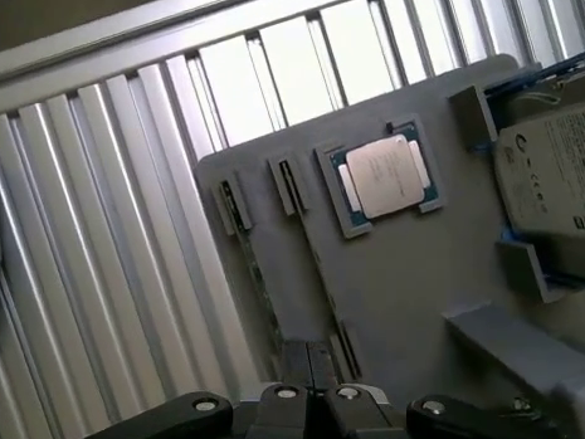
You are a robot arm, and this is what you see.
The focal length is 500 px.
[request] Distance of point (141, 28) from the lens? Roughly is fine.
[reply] Approximately 304 millimetres.
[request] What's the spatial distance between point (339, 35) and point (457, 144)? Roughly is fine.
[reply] Approximately 99 millimetres.
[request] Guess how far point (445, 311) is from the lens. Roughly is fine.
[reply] Depth: 314 millimetres.
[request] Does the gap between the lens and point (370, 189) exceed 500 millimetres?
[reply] No
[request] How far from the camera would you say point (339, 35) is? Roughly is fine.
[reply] Maybe 309 millimetres.
